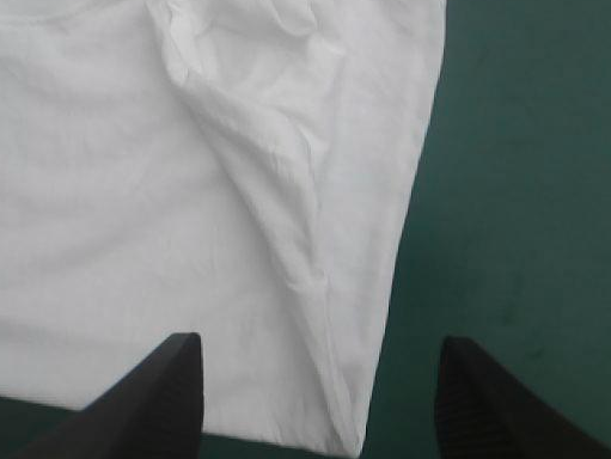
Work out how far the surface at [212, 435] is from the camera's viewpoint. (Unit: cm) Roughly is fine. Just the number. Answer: 30
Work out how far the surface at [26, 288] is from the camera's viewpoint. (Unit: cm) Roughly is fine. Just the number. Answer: 31
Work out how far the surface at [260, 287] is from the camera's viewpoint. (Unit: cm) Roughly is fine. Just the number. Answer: 29
